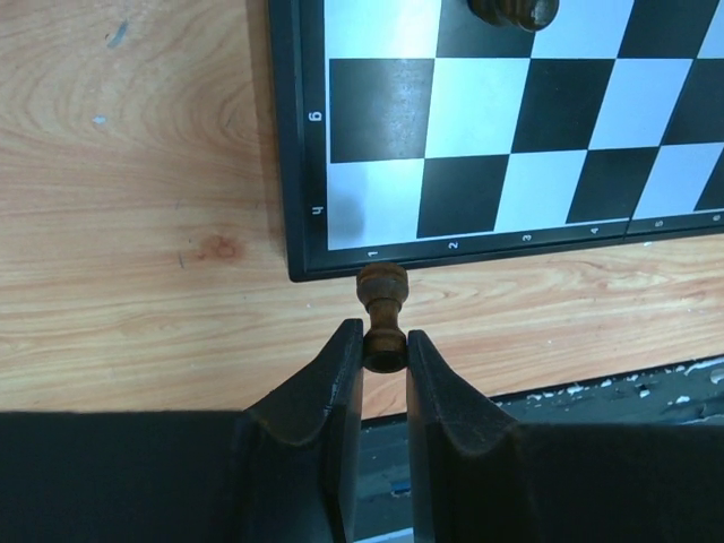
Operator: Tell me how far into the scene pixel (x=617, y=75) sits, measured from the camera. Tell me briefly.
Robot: About 15.9 cm.
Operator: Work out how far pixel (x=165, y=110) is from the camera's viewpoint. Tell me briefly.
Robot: Around 15.1 cm.
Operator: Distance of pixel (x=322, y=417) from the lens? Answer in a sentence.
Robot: The depth is 7.6 cm.
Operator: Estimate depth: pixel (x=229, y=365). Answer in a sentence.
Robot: It's 21.8 cm away.
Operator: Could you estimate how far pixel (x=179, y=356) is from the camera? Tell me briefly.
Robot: Looks like 20.9 cm.
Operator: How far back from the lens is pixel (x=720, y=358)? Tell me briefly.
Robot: Looks like 31.8 cm.
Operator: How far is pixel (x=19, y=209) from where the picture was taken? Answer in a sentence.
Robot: I'd estimate 15.9 cm.
